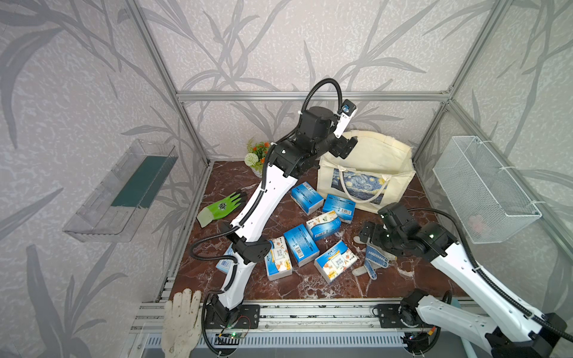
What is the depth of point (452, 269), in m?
0.46
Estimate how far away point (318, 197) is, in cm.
99.4
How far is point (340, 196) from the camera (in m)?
1.01
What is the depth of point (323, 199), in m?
0.99
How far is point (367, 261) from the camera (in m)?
0.85
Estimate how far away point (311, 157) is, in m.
0.49
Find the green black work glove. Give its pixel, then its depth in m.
(226, 206), 1.022 m
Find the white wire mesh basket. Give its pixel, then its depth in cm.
(490, 202), 63.7 cm
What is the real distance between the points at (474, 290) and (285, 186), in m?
0.44
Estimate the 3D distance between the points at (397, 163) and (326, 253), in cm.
48.5
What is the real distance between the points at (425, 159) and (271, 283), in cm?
100.5
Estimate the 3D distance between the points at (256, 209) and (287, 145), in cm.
16.2
